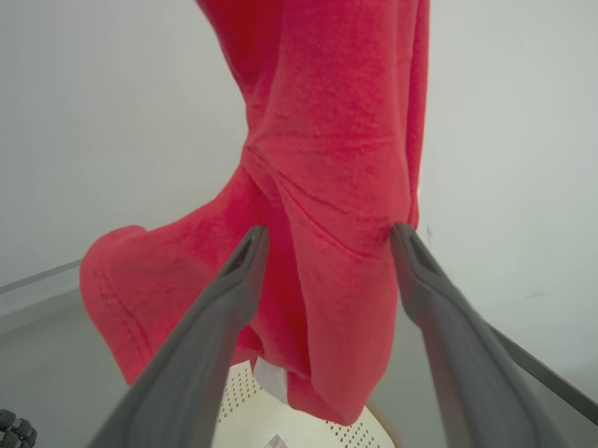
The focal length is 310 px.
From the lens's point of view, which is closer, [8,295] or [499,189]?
[499,189]

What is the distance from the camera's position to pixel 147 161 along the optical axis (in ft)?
2.169

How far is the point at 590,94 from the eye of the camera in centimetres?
36.3

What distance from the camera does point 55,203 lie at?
0.608 metres

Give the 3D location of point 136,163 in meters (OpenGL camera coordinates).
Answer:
(-0.331, 0.122, -0.654)

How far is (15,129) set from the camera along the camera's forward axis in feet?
1.762

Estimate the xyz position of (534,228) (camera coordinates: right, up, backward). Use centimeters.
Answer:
(36.4, -0.6, -45.5)

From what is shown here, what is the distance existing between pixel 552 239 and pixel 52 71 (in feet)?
2.757

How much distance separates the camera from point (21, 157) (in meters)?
0.555

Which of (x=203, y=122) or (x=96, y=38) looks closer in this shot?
(x=96, y=38)

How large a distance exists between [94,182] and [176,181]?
15.0 centimetres

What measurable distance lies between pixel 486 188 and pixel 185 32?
0.594m

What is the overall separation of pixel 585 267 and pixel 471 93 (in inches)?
12.05

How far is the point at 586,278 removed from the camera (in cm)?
42.1

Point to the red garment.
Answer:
[326,187]

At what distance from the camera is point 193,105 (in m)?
0.654

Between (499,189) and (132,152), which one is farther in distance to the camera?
(132,152)

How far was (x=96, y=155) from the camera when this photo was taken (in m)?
0.615
